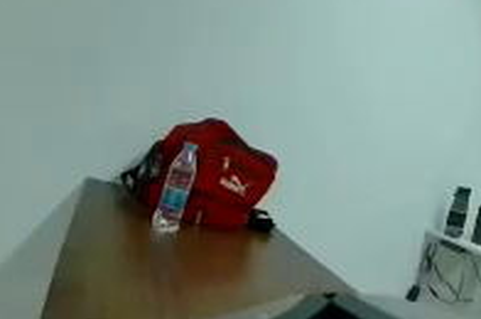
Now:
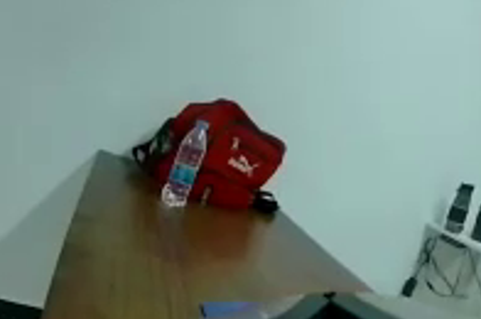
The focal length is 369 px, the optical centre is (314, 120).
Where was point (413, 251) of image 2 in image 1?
[414, 259]
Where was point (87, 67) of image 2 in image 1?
[70, 93]
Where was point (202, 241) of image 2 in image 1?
[196, 266]
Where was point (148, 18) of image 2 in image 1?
[130, 40]
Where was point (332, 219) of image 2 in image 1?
[329, 233]
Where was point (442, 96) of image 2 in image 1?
[432, 101]
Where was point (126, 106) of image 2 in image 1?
[112, 131]
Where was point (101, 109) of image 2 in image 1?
[87, 135]
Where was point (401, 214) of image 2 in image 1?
[399, 223]
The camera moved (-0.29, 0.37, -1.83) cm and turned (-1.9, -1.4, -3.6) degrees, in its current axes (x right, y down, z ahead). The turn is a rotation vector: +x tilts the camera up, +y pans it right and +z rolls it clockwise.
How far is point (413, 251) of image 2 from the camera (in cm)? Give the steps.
In image 1: (414, 259)
Lens distortion: too large to triangulate
Estimated depth ≈ 176.0 cm
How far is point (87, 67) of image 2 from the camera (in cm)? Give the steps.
In image 1: (70, 93)
Lens distortion: too large to triangulate
Estimated depth ≈ 101.7 cm
